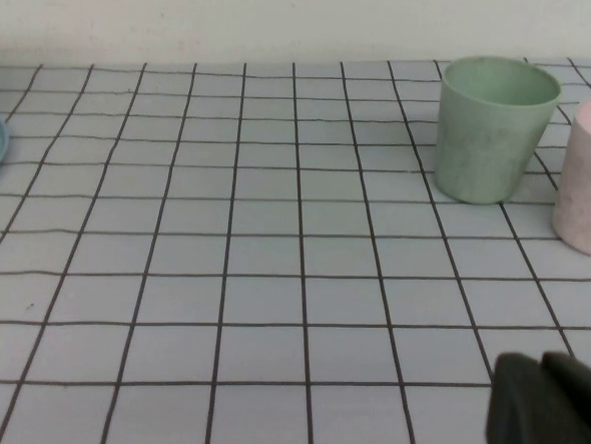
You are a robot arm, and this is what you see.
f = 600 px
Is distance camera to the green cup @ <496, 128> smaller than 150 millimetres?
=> no
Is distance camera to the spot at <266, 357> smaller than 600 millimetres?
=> yes
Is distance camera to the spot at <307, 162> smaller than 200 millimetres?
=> no
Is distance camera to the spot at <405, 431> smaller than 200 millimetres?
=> no
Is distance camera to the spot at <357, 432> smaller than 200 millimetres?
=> no
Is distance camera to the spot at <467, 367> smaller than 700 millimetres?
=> yes
